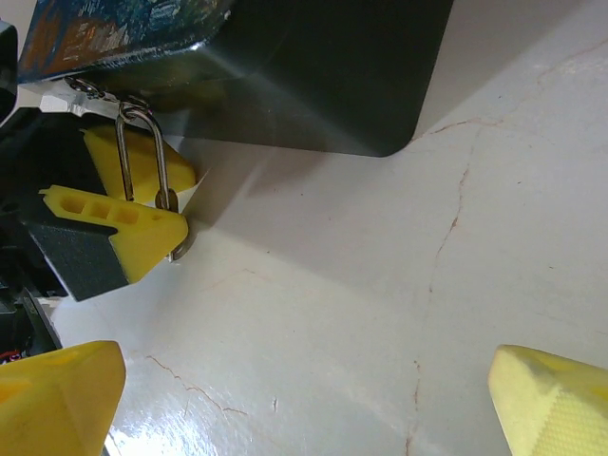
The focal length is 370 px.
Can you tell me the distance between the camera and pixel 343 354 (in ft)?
0.458

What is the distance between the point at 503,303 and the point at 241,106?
103 mm

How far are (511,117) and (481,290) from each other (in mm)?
55

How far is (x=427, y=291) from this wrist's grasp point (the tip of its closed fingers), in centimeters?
5.1

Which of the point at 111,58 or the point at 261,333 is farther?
the point at 261,333

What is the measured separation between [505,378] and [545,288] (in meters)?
0.030

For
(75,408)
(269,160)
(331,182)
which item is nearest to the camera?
(75,408)

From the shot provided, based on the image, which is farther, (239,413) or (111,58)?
(239,413)

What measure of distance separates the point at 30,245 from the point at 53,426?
0.423 ft

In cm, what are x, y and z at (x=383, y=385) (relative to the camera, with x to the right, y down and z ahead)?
(2.8, 5.4, 12.7)

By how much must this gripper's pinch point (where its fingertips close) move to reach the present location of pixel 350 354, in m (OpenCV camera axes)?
(0.016, 0.013, 0.044)

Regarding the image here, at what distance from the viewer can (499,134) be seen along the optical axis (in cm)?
11.7

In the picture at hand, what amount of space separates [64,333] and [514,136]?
0.374 metres

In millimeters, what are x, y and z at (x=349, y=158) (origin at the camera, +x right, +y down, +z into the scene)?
(20, -29, 155)

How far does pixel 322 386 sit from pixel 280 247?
0.203 feet

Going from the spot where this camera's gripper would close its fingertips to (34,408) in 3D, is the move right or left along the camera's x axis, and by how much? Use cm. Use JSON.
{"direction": "left", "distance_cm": 4.9}

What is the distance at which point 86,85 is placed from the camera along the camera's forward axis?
0.153 m

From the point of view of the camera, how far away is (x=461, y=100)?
128 millimetres

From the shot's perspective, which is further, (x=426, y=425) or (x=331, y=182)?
(x=331, y=182)

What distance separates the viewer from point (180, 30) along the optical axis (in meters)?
0.086

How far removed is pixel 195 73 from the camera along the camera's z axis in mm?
100

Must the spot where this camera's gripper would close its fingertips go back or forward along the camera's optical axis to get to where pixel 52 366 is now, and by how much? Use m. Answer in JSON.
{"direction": "back", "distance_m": 0.018}

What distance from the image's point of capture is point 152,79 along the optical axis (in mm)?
120

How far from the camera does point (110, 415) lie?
9.0 centimetres

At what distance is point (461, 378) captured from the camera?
111mm

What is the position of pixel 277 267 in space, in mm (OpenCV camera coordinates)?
(-11, 18, 171)

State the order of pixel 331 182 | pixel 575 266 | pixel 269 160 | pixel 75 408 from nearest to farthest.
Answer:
pixel 75 408 → pixel 575 266 → pixel 331 182 → pixel 269 160
